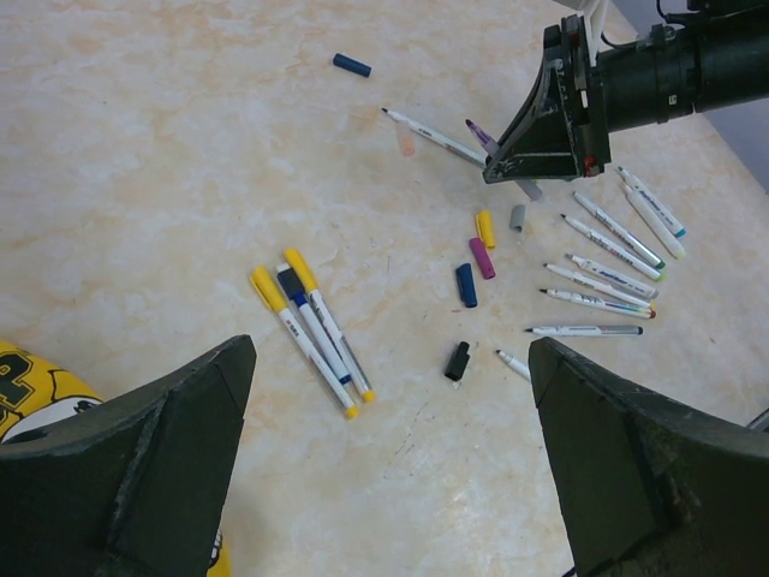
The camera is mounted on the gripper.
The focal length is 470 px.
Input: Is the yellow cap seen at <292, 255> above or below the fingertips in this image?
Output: above
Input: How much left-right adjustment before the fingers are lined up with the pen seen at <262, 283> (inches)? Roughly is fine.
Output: 4 inches to the left
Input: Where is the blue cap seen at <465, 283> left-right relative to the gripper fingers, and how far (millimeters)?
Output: 66 millimeters to the right
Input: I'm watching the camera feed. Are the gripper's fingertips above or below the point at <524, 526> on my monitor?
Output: above
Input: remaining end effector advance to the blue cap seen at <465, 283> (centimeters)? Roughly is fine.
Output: 20 centimeters
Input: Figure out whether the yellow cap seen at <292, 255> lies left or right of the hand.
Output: left
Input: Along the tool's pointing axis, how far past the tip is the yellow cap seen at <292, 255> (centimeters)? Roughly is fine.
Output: 19 centimeters
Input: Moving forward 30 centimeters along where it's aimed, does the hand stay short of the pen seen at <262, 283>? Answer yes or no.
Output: no
